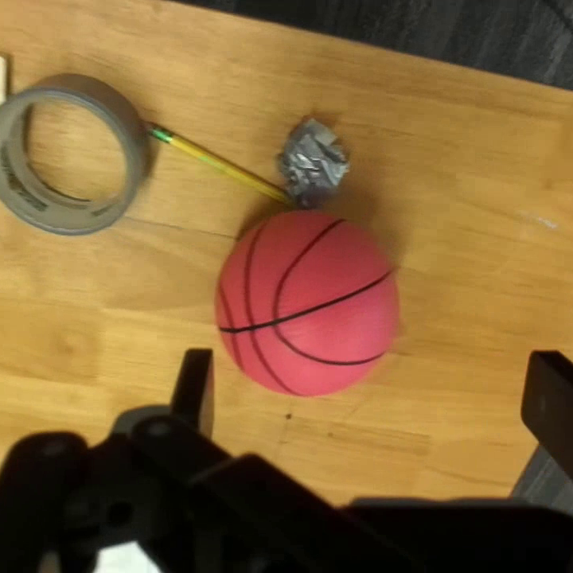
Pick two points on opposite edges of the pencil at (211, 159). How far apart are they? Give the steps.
True size ≈ 10.5 cm
Edge pixels: (151, 128), (290, 200)
Apparent size = √((290 - 151)² + (200 - 128)²) = 157 px
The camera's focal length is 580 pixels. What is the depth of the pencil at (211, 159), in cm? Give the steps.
Depth = focal length × true size / apparent size = 580 × 10.5 / 157 = 38.8 cm
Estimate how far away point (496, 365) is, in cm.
48.4
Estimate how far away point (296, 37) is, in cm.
36.0
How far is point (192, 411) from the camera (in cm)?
12.6
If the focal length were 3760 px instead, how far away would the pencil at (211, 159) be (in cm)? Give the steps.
Depth = focal length × true size / apparent size = 3760 × 10.5 / 157 = 251.5 cm
